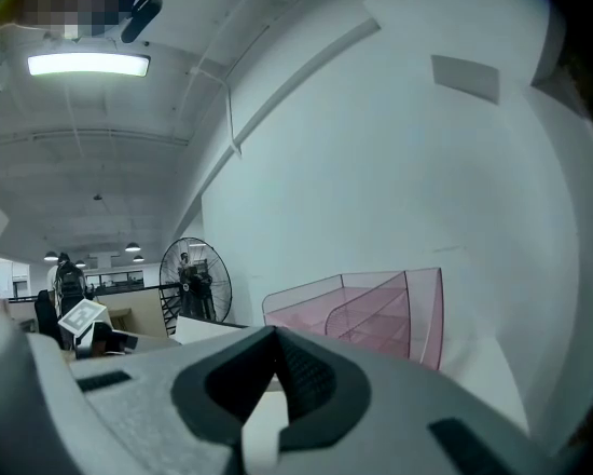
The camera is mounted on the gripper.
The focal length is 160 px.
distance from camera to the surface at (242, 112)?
1073 mm
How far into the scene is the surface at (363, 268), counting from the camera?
596 mm
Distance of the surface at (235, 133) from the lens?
1125 mm
